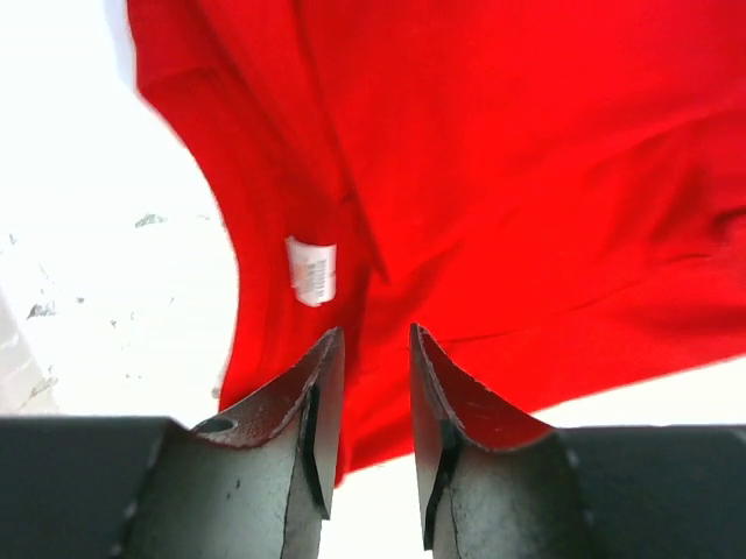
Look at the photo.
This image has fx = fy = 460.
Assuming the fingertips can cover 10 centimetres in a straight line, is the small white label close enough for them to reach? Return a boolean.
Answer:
true
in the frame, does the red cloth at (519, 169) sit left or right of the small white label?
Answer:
right
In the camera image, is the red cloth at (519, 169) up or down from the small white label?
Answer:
up
